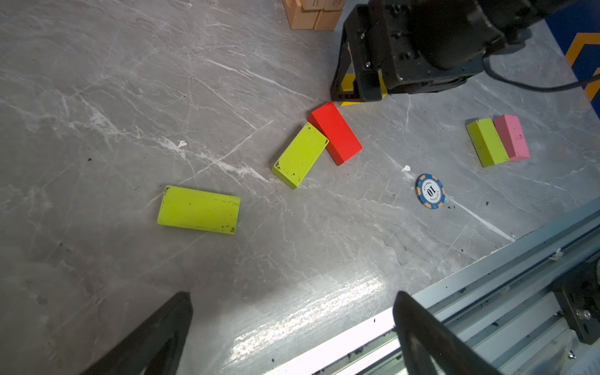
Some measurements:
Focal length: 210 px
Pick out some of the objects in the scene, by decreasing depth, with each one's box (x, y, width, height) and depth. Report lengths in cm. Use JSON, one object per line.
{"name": "pink block", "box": [493, 115, 37, 47], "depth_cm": 29.5}
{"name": "lime green block", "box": [467, 118, 42, 49], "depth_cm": 27.7}
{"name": "brown cardboard box", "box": [313, 10, 29, 21], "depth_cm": 25.6}
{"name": "blue poker chip", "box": [416, 174, 30, 35], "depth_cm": 25.2}
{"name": "brown cardboard box", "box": [283, 0, 36, 29], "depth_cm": 24.6}
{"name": "red block", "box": [308, 102, 54, 64], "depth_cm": 22.2}
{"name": "lime green block", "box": [272, 122, 57, 67], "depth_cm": 20.4}
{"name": "lime green block", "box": [157, 186, 84, 48], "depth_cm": 17.0}

